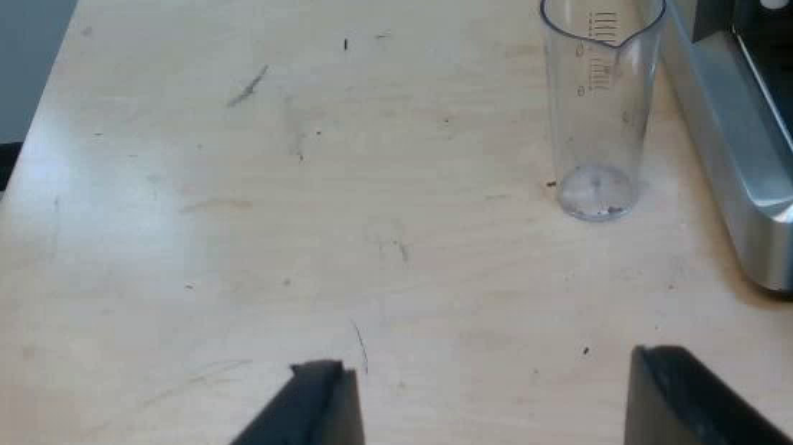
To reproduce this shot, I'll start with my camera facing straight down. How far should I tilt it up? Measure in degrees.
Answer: 44°
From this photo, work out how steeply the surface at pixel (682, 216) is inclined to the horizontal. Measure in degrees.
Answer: 0°
